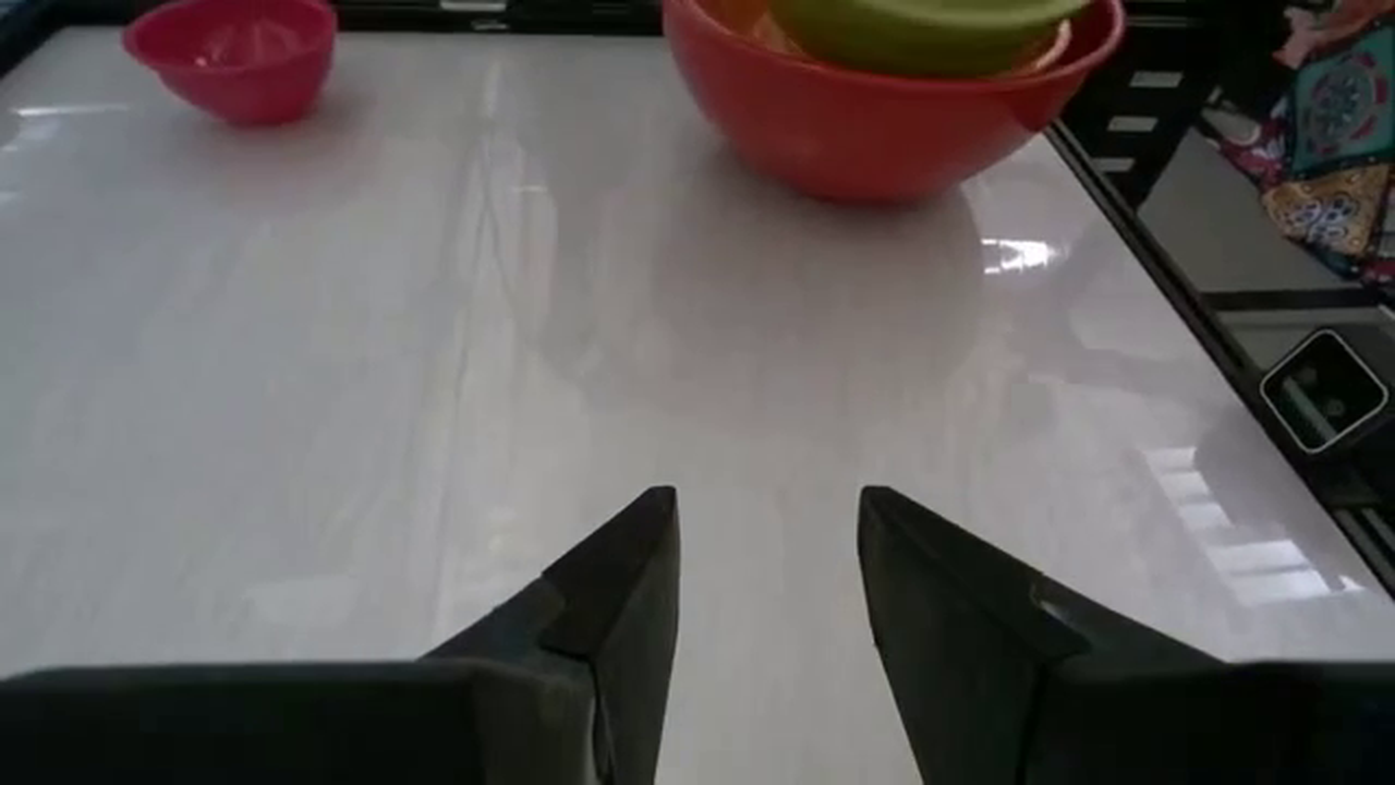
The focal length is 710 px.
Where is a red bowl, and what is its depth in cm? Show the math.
Position in the image: (864, 138)
Edges: (696, 101), (1066, 101)
Size in pixels = 1066 − 696 = 370 px
True size ≈ 18.6 cm
Distance from the camera = focal length × true size ÷ size in pixels = 710 × 18.6 ÷ 370 = 35.7 cm
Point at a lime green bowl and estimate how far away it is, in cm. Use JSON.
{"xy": [955, 40], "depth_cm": 31.2}
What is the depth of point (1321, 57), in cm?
201.3
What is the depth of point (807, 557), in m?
0.27
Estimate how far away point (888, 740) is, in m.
0.23
